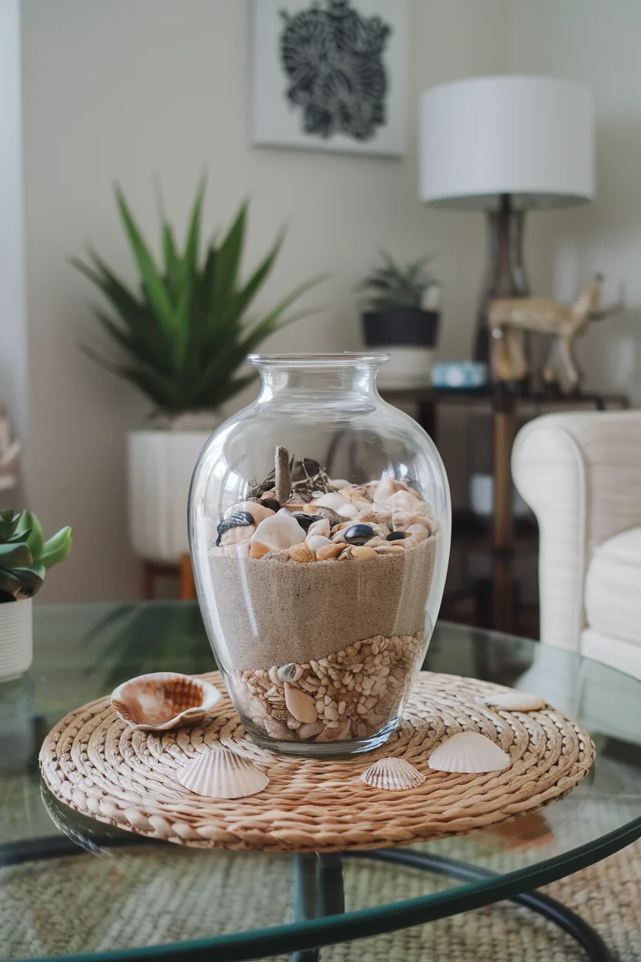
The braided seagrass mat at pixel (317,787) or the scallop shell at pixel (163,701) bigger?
braided seagrass mat
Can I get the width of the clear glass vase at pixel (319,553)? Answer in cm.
19.3
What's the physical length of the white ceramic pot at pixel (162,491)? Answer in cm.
18.8
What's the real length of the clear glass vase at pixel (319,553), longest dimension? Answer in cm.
30.5
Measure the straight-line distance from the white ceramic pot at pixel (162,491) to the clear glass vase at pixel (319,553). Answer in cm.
110.3
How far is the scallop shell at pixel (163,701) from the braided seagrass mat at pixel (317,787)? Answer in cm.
18.8
